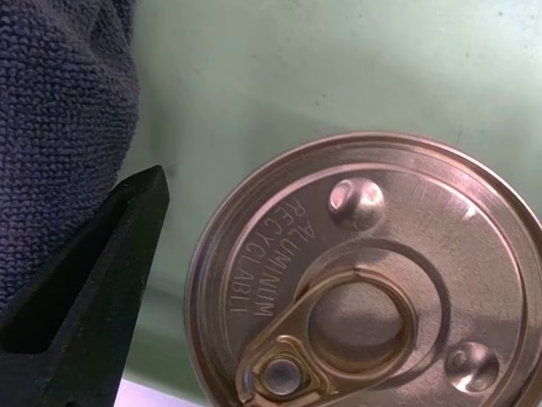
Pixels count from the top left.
I want to know how far the tin at (374, 308) is from the camera. ~4.0 in
Tell me if pixel (145, 27) is nearer to the camera than 9.6 in. Yes
Checking: how far is pixel (272, 256) from my camera right now? ~4.1 in
Please determine how far apart the tin at (374, 308) and pixel (272, 256) are. ~0.8 in
Check which of pixel (482, 123) and pixel (393, 299) is farther from the camera. Pixel (482, 123)
Please determine how far apart pixel (446, 388) and pixel (482, 123) are. ~2.4 in
Measure pixel (429, 358) to pixel (145, 27), straight line. ~3.8 in
Along the viewing direction, how far away is pixel (446, 388)? ~4.0 in
